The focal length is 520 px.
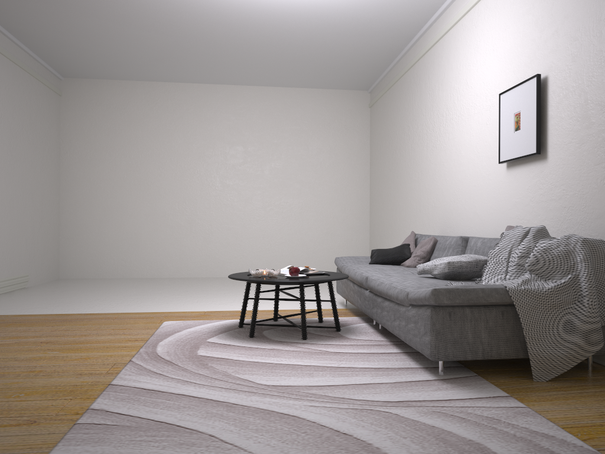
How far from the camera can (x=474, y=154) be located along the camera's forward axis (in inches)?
194

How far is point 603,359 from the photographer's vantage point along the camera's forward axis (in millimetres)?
3103

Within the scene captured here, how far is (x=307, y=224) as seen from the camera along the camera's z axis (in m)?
8.94

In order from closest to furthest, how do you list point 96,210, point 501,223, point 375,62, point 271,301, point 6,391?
point 6,391
point 501,223
point 271,301
point 375,62
point 96,210

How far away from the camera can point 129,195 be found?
8519 mm

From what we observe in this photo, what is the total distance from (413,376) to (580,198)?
1.62m

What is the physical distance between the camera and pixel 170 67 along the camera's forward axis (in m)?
7.83

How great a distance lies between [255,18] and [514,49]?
10.1ft

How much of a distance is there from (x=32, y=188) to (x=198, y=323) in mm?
4421

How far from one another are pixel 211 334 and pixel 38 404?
63.3 inches

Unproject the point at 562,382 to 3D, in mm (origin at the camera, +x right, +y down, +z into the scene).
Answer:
(1261, 817, 2756)

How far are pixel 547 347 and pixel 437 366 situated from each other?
608mm

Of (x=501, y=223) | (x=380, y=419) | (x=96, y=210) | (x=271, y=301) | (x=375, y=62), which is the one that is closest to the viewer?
(x=380, y=419)

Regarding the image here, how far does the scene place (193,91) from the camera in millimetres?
8670

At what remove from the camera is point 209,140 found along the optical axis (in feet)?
28.5

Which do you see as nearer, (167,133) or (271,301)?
(271,301)

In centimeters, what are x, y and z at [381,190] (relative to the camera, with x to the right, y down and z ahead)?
(92, -60, 832)

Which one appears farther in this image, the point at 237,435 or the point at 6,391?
the point at 6,391

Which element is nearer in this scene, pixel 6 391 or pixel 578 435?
pixel 578 435

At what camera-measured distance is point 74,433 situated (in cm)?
203

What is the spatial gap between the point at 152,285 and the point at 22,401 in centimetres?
516

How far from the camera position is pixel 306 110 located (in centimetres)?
894

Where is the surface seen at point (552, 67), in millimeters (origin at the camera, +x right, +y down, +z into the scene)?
(1606, -1127, 3677)
